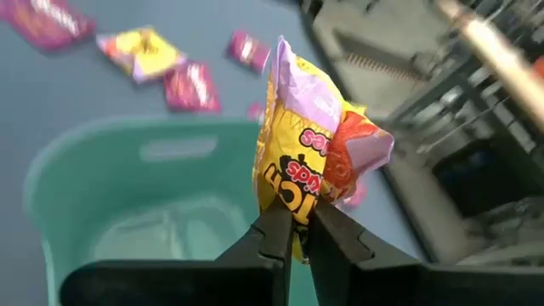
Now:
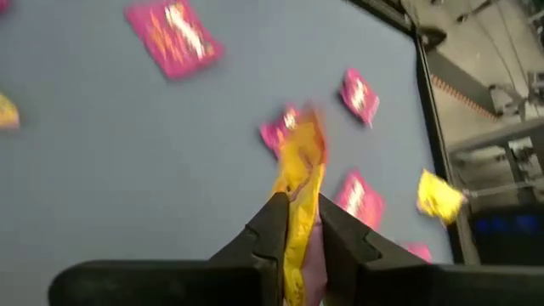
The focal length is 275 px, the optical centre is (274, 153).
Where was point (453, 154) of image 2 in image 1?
[398, 119]
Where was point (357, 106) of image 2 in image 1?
[248, 58]
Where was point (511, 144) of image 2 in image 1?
[445, 96]
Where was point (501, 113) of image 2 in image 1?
[429, 77]
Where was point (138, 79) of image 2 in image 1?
[10, 53]
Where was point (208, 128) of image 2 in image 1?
[95, 86]
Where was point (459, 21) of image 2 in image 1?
[368, 9]
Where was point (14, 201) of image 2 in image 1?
out of view
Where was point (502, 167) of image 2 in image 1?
[445, 120]
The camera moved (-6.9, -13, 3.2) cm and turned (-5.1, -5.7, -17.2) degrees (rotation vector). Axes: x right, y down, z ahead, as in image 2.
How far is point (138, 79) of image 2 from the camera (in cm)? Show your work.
In image 1: (10, 53)
Lens distortion: small
Corrected for the turn = (10, 53) rotated by (5.1, 5.7, 17.2) degrees = (89, -35)
Shift in y = -35 − 79 = -114 px
Pixels from centre = -35 − 153 = -188 px
Depth = (focal length × move down − pixels from centre × move ahead) / shift = (275 × (-13) − (-188) × 3.2) / (-114) = (-3575 − (-601.6)) / (-114) = -2973.4 / (-114) = 26.1 cm
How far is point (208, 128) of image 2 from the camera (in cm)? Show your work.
In image 1: (95, 86)
Lens distortion: small
Corrected for the turn = (95, 86) rotated by (5.1, 5.7, 17.2) degrees = (156, 19)
Shift in y = 19 − 128 = -109 px
Pixels from centre = 19 − 153 = -134 px
Depth = (focal length × move down − pixels from centre × move ahead) / shift = (275 × (-13) − (-134) × 3.2) / (-109) = (-3575 − (-428.8)) / (-109) = -3146.2 / (-109) = 28.9 cm
